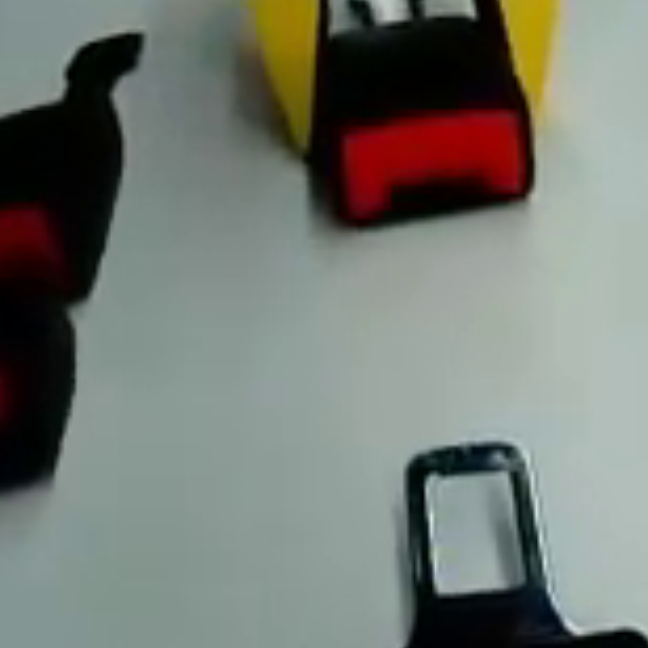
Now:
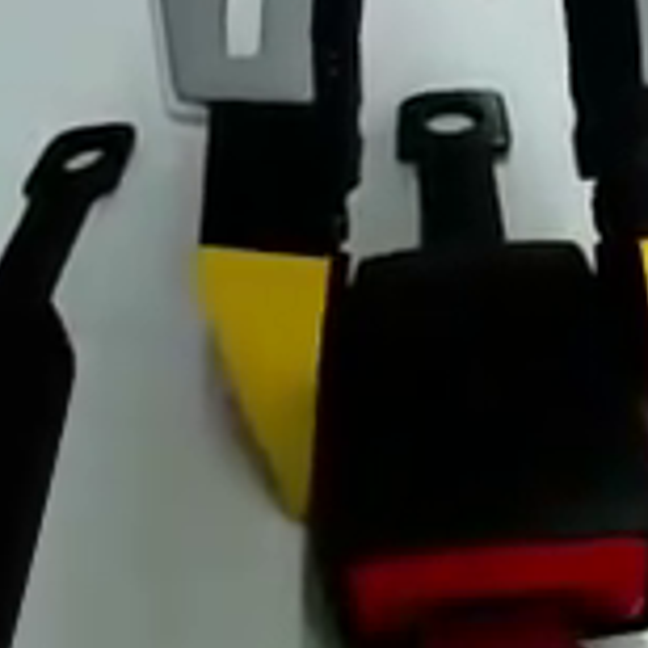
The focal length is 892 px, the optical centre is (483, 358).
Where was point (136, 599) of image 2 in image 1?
[181, 251]
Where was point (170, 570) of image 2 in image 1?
[203, 234]
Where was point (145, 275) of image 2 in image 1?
[164, 108]
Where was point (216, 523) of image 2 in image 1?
[232, 208]
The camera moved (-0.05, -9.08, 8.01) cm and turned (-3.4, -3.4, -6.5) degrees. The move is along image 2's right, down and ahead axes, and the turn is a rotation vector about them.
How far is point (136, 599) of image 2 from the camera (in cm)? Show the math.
Same point in image 1: (181, 251)
Lens distortion: too large to triangulate
Depth by eye ≈ 14.3 cm
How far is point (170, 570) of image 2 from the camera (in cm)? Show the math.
Same point in image 1: (203, 234)
Lens distortion: too large to triangulate
Depth by eye ≈ 14.7 cm
